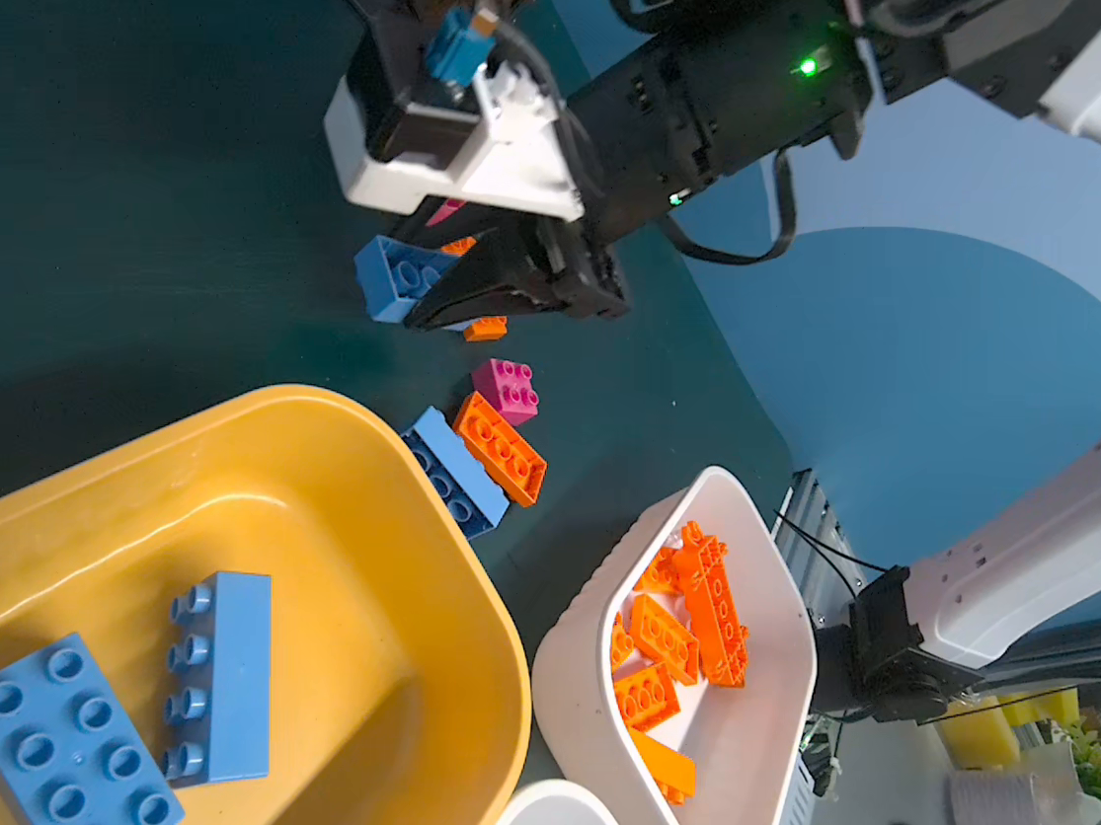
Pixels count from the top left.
Q: Which half of the photo would you search to find the light-blue plastic brick seen at [218, 660], right or left?
[1] left
[2] right
A: 1
Q: For a person standing where the camera is and facing the same way, which hand, left or right, is nearer to the light-blue plastic brick seen at [218, 660]?
[1] left
[2] right
A: 1
Q: If this photo were mirrored horizontally, which would appear on the right, the blue brick seen at [47, 726] or the orange brick seen at [521, 459]?
[1] the orange brick
[2] the blue brick
A: 2
Q: Suppose a coordinate system puts the blue brick seen at [47, 726] at a higher x than the orange brick seen at [521, 459]. Toward which image side, right or left, does x increase?
[1] right
[2] left
A: 2
Q: Discarding the one that sits lower in the picture, which of the orange brick seen at [521, 459] or the blue brick seen at [47, 726] is kept?
[1] the orange brick
[2] the blue brick
A: 1
Q: Suppose the orange brick seen at [521, 459] and the light-blue plastic brick seen at [218, 660] traded spots. Would the orange brick seen at [521, 459] then be farther from the camera than the light-blue plastic brick seen at [218, 660]?
[1] no
[2] yes
A: 1
